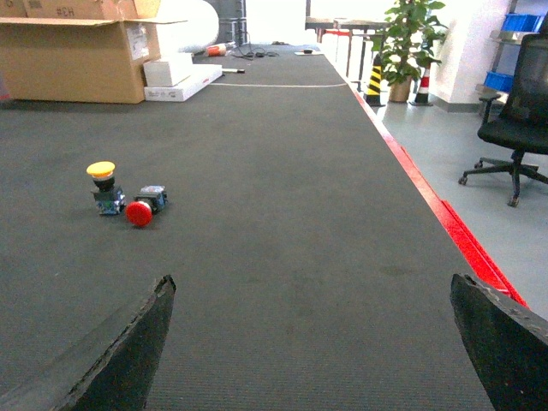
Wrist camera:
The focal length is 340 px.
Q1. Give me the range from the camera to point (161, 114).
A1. 104.8 cm.

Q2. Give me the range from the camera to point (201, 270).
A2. 43.1 cm.

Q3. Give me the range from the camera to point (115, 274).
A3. 42.3 cm.

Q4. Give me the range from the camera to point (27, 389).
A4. 6.2 cm.

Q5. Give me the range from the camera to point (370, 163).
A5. 75.6 cm.

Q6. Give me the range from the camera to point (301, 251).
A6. 47.0 cm.

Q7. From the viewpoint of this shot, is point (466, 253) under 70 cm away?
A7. Yes.

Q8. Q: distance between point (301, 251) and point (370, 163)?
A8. 36.9 cm.

